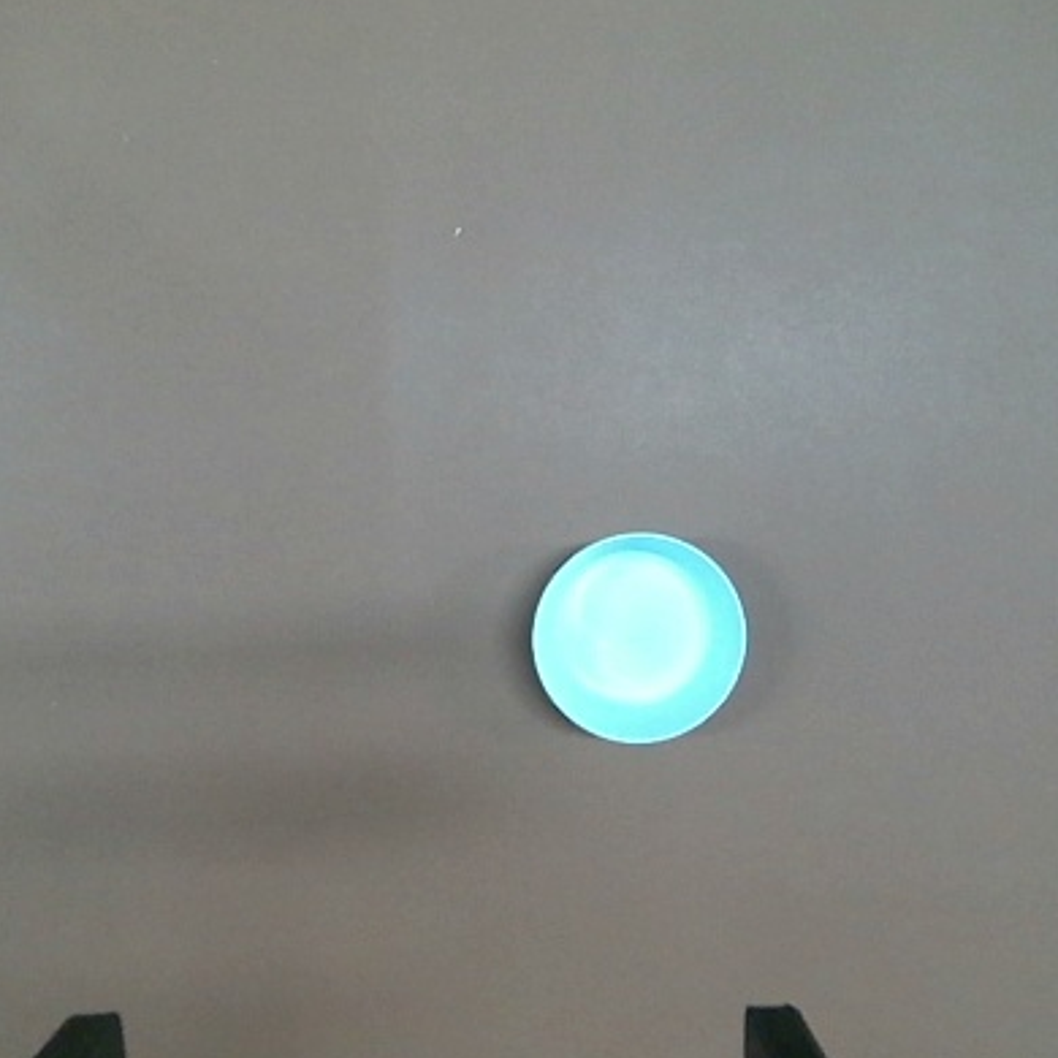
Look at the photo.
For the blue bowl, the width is 12.5cm.
